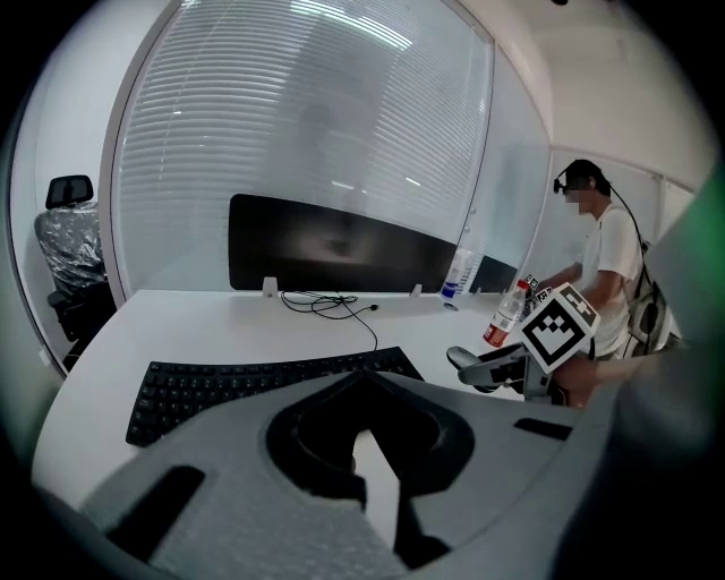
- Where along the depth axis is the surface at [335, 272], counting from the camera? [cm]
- Maybe 48.9 centimeters.
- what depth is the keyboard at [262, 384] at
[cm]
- It's about 19.7 centimeters away.
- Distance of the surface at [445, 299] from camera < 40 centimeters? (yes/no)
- no
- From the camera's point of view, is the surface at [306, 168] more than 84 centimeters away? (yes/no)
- no
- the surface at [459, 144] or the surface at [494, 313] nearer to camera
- The surface at [459, 144] is in front.
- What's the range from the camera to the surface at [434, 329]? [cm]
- 48.7 centimeters.
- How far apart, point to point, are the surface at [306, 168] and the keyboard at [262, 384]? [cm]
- It's about 47.2 centimeters.
